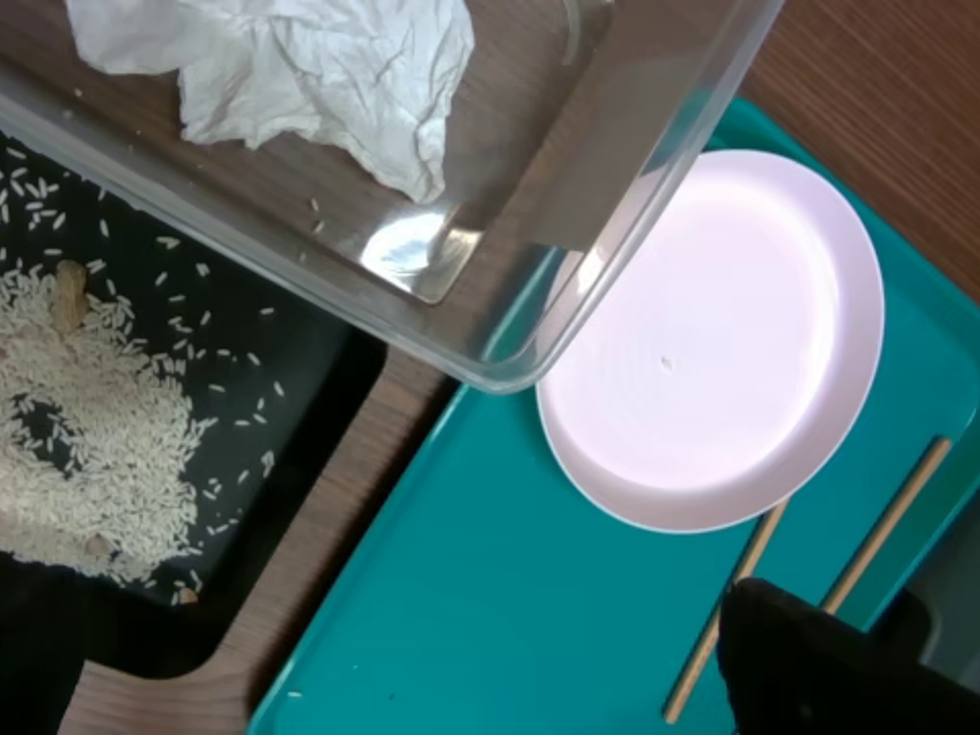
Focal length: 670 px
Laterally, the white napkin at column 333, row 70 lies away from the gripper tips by 2.8 cm left.
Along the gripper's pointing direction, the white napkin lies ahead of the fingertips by 21.7 cm.
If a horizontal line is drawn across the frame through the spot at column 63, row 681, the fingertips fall above it.
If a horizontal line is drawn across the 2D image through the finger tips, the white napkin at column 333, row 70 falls above it.
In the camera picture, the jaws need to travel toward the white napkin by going up.
